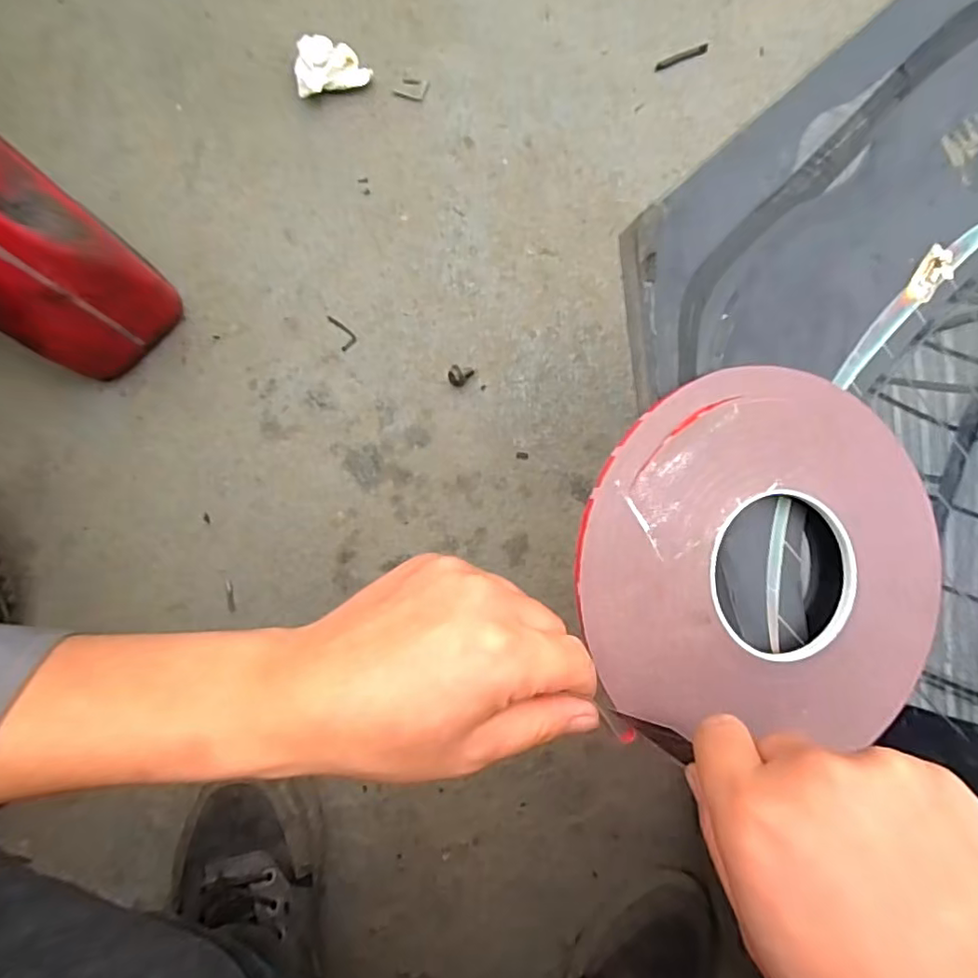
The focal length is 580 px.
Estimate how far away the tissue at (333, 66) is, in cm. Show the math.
Edges: (293, 71), (372, 71)
Real span ≈ 7.6 cm
Span in pixels = 372 - 293 = 79 px
Distance = focal length * real span / span in pixels = 580 * 7.6 / 79 = 55.8 cm
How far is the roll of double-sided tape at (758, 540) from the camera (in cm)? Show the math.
Edges: (758, 366), (758, 735)
Real span ≈ 17.7 cm
Span in pixels = 735 - 366 = 369 px
Distance = focal length * real span / span in pixels = 580 * 17.7 / 369 = 27.8 cm
